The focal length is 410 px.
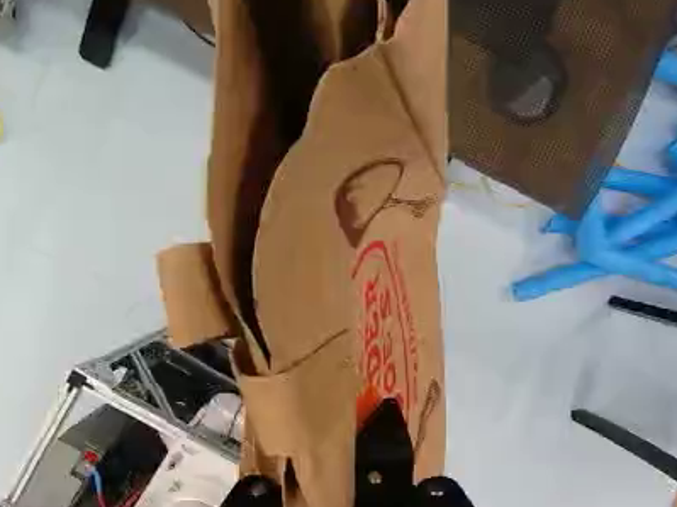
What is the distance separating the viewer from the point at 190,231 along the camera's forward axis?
1.12m

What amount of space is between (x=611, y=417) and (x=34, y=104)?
183.1 centimetres

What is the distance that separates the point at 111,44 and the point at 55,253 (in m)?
0.54

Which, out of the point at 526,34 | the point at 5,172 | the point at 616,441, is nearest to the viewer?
the point at 526,34

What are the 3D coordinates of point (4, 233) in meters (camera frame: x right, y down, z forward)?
(-0.883, -0.050, 1.101)

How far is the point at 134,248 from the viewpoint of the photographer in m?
1.11

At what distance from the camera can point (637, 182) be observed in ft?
3.62

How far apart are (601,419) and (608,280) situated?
0.40m

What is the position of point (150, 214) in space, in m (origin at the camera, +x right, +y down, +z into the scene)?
(-0.498, -0.098, 1.113)

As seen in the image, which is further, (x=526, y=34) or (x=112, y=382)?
(x=112, y=382)

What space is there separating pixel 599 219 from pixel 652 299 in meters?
0.40

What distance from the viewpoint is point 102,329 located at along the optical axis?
1.11m

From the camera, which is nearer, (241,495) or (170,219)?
(241,495)

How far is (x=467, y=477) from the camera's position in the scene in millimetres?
1145

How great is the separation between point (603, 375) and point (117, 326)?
1.42 metres

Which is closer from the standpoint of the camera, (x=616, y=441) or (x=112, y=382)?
(x=112, y=382)

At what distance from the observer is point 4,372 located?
3.616 ft

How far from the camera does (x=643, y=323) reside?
1173 millimetres

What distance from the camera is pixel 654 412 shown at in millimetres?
1174

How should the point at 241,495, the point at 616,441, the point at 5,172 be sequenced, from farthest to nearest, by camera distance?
the point at 5,172 → the point at 616,441 → the point at 241,495

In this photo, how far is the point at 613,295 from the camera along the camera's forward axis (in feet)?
3.83

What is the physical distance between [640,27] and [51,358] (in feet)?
4.63

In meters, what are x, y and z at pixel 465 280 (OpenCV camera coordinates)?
(0.360, 0.080, 1.148)
